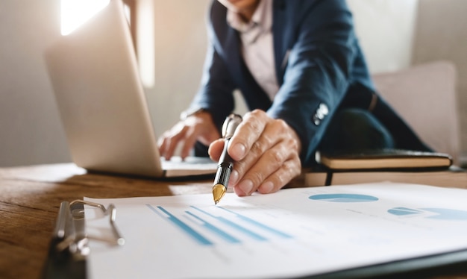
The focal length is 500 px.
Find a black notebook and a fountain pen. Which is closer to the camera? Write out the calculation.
Black notebook: at (386, 160), depth ≈ 72.1 cm
Fountain pen: at (225, 158), depth ≈ 61.4 cm
Depths: 61.4 < 72.1
Closer to the camera: fountain pen
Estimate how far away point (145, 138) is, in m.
0.718
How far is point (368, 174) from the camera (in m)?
0.731
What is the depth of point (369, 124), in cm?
98.3
